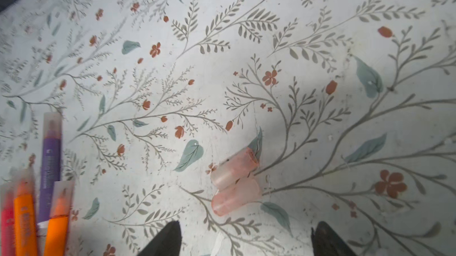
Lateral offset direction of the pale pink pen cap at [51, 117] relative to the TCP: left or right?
Left for the pale pink pen cap at [51, 117].
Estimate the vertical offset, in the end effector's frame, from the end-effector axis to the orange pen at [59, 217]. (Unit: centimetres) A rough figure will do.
The gripper's vertical error to the orange pen at [59, 217], expressed in its own frame, is 9 cm down.
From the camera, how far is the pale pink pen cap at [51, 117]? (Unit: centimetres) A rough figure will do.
The pale pink pen cap at [51, 117] sits about 25 cm away.
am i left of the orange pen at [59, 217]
No
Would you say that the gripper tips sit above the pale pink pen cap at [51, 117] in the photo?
No.
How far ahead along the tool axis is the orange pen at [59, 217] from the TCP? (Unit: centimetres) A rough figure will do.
It's 8 cm.
